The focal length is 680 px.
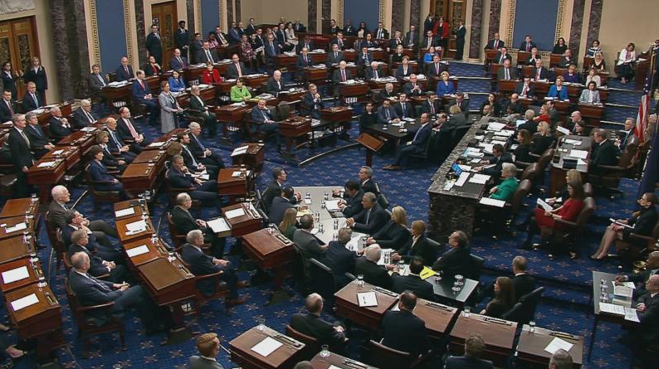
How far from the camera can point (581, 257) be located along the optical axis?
10659 millimetres

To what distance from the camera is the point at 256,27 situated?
1009 inches

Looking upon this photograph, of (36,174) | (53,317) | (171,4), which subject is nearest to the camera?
(53,317)

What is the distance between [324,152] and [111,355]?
8.19 meters

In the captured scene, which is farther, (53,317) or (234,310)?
(234,310)

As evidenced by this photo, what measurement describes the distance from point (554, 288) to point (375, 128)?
21.0 ft

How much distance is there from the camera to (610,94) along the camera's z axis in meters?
19.4

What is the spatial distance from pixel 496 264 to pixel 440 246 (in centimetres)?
153

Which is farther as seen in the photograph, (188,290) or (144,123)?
(144,123)

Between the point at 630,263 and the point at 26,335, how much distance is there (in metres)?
8.36

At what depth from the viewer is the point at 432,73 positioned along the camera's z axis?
19561 mm

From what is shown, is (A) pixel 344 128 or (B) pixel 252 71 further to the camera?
(B) pixel 252 71

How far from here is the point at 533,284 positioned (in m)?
8.18

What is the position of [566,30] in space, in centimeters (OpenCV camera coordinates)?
(755, -492, 2179)

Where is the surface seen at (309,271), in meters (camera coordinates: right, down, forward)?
(-0.26, 1.15, 8.99)

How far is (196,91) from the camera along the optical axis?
16.0m

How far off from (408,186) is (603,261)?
432 centimetres

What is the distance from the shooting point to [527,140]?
12926 millimetres

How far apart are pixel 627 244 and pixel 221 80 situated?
1141 centimetres

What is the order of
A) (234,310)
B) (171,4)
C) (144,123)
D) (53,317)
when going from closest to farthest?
(53,317) < (234,310) < (144,123) < (171,4)

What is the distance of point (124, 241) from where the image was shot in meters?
9.34

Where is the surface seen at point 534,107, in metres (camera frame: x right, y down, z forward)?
(4.99, -1.88, 16.68)

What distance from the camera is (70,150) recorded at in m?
12.4
